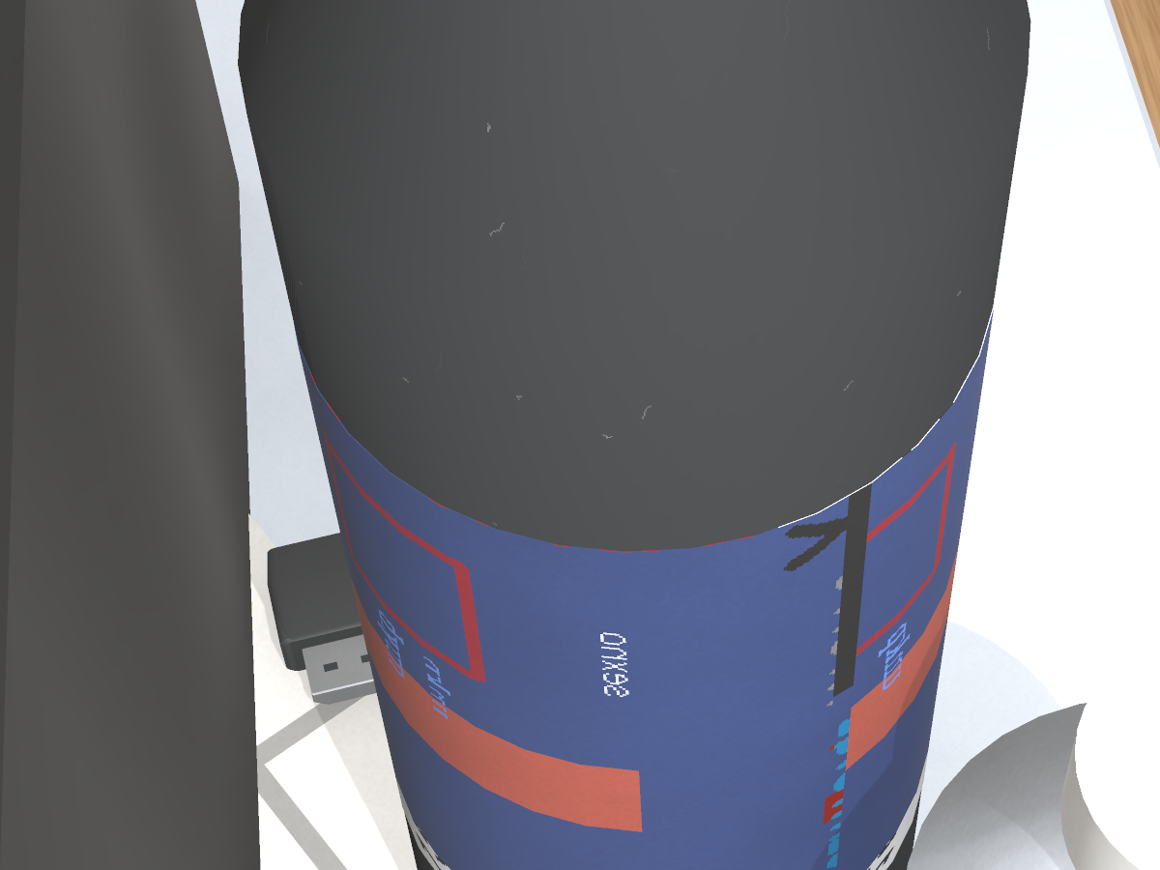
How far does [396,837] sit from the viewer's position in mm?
401

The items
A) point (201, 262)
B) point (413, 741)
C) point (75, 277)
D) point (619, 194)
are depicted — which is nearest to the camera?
point (619, 194)

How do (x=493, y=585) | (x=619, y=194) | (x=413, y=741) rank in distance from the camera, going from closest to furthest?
(x=619, y=194) < (x=493, y=585) < (x=413, y=741)

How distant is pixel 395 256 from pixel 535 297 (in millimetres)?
14

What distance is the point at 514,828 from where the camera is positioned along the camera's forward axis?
1.032 ft

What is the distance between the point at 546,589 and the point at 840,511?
1.23 inches

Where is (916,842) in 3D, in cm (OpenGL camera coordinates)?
(3.9, -4.7, -29.6)

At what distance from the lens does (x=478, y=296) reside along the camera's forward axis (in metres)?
0.224

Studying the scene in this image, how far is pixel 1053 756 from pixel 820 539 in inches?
1.74

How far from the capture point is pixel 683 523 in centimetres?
24.9

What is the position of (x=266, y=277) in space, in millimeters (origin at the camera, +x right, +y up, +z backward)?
(-58, 29, -469)

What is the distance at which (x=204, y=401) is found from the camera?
1.289ft

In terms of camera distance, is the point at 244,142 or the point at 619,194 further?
the point at 244,142

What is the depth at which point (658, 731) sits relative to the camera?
284 millimetres

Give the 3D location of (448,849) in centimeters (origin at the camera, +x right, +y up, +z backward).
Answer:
(-1.8, -5.5, -33.8)

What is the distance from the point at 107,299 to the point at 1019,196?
8.51 inches

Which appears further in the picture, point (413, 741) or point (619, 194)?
point (413, 741)

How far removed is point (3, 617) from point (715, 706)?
8.5cm

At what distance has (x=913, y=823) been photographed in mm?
362

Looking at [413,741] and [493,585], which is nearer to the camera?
[493,585]

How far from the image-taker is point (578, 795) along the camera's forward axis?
299 millimetres

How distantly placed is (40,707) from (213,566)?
0.140 metres

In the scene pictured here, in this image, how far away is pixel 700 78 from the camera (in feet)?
0.692
